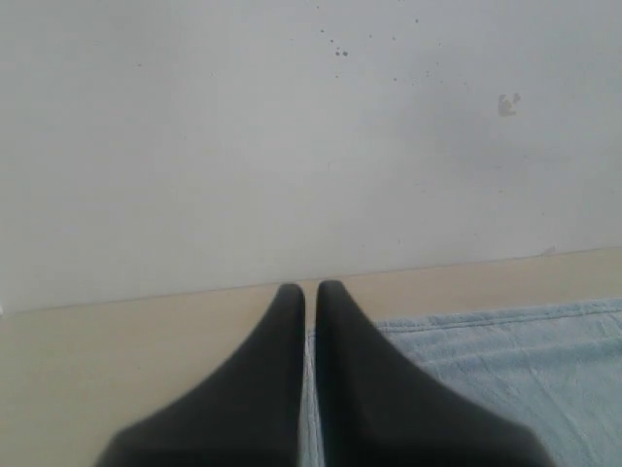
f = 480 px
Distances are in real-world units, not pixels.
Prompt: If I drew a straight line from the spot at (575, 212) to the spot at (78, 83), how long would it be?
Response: 68.5 cm

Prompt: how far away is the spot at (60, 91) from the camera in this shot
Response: 58.0 cm

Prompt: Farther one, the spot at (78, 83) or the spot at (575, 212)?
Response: The spot at (575, 212)

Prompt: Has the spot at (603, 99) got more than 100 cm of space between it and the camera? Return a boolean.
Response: False

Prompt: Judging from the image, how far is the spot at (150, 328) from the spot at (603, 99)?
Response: 66.5 cm

